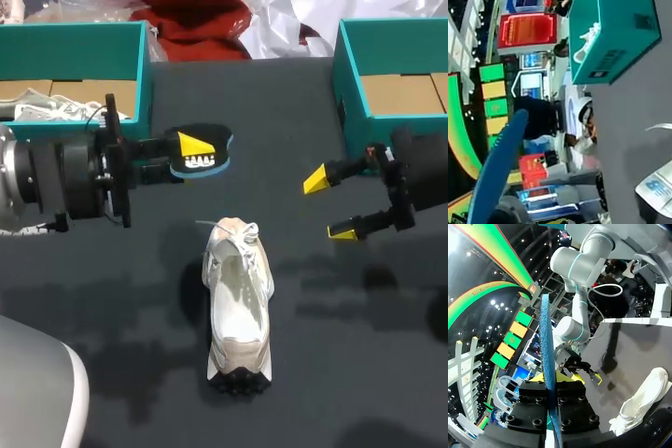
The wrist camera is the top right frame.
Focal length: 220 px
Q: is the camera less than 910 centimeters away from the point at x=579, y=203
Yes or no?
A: yes
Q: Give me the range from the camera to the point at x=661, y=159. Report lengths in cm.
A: Somewhere near 45.2 centimeters.
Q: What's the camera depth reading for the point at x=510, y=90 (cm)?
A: That's 750.4 centimeters.
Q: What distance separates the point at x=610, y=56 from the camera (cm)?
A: About 53.2 centimeters from the camera.
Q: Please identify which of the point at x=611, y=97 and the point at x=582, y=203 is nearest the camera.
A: Going with the point at x=611, y=97.
